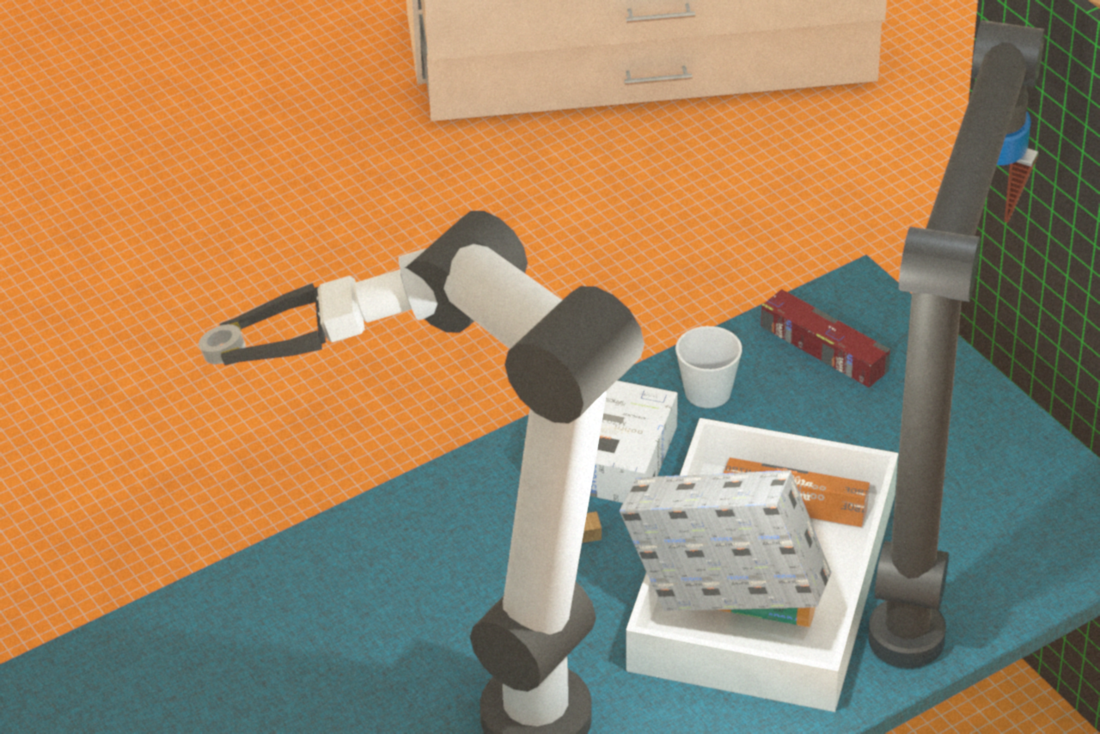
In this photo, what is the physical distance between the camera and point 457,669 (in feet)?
12.593

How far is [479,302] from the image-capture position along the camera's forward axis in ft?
11.513

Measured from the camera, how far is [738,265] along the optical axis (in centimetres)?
552.1

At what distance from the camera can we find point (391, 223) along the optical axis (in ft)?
18.445

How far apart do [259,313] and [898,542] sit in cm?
81.0

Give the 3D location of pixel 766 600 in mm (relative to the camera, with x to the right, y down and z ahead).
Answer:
(262, 281, 3768)

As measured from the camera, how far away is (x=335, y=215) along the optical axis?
18.513 ft

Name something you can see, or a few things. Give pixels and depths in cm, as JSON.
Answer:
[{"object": "box", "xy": [726, 541], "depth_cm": 372.6}, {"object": "cup", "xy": [708, 364], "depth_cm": 419.8}]

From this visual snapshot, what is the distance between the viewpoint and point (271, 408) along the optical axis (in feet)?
17.313

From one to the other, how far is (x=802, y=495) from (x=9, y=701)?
1026 millimetres

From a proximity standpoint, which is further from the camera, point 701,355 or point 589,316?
point 701,355

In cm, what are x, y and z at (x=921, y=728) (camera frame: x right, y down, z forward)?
(56.3, 54.8, 473.7)

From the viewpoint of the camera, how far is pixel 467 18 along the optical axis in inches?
221.77

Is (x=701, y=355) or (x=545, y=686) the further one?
(x=701, y=355)

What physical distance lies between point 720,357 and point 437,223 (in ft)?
4.982

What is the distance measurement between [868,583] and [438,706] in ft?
1.844

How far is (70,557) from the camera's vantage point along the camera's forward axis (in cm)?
503.3
